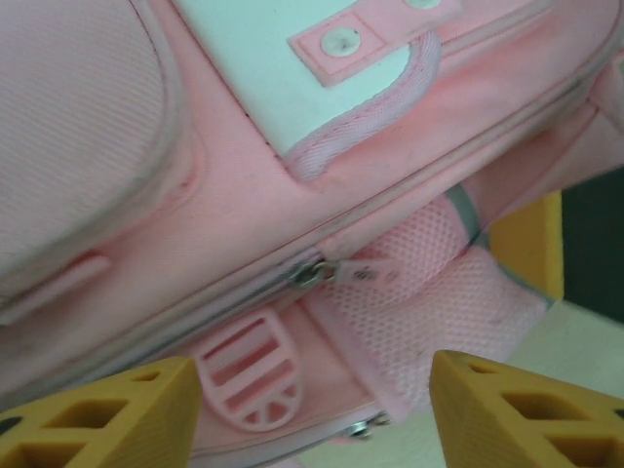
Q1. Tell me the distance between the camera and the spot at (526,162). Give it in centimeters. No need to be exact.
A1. 17 centimetres

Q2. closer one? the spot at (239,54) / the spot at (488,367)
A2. The spot at (488,367)

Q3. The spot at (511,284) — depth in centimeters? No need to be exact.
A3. 15 centimetres

